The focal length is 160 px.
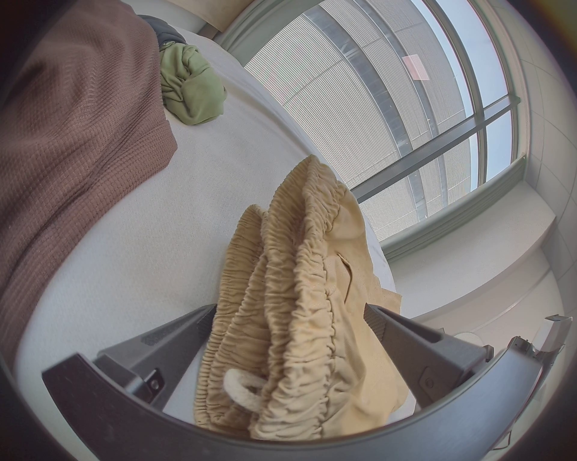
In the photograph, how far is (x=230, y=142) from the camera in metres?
0.16

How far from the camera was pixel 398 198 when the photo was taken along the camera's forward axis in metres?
1.32

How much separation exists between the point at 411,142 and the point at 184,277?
167.9 centimetres

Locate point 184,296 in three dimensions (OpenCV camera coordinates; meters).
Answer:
(-0.053, 0.033, 0.067)

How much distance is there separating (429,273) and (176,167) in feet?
7.30

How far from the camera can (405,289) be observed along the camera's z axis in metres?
1.51

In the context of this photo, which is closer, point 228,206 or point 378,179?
point 228,206

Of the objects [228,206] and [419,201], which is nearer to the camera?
[228,206]

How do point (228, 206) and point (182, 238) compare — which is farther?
point (228, 206)

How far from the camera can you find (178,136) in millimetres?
107

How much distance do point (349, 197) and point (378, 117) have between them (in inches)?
52.80

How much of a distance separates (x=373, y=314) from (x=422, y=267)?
212.0cm

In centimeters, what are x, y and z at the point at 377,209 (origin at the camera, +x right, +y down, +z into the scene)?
(89.5, -21.8, 142.7)

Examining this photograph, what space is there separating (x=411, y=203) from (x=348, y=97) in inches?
46.79

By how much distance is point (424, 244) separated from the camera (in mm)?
1513

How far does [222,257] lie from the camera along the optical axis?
9.7 centimetres

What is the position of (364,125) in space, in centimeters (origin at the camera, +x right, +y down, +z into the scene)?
(58.8, -81.3, 98.0)

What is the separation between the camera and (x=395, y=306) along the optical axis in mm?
307

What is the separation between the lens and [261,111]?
30.8cm

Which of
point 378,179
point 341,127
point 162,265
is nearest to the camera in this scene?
point 162,265

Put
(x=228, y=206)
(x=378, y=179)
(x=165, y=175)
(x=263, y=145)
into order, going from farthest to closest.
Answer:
(x=378, y=179) > (x=263, y=145) > (x=228, y=206) > (x=165, y=175)

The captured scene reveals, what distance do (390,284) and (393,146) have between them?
1.12 m

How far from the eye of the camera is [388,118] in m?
0.91
